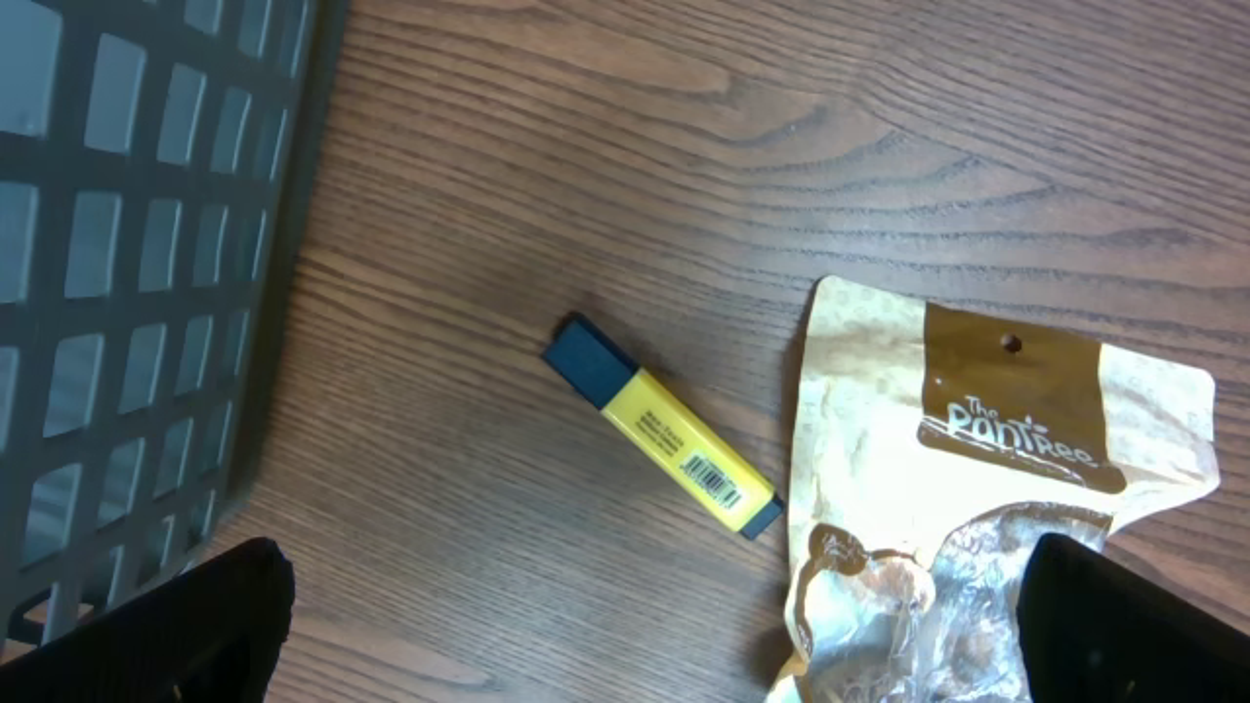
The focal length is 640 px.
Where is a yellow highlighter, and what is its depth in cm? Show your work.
Pixel: (588, 360)
Endpoints: (558, 333), (768, 523)
Apparent size = sqrt((768 - 558)^2 + (523 - 333)^2) = 283 px
Physical size: about 11.4 cm
Distance = focal length * physical size / apparent size = 640 * 11.4 / 283 = 25.8 cm
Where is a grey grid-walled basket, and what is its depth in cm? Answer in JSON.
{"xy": [153, 88], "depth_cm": 15.2}
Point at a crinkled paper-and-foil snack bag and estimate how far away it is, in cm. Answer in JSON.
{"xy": [997, 432], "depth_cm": 22.4}
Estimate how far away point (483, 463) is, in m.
0.279
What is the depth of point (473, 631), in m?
0.291
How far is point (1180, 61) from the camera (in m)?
0.234
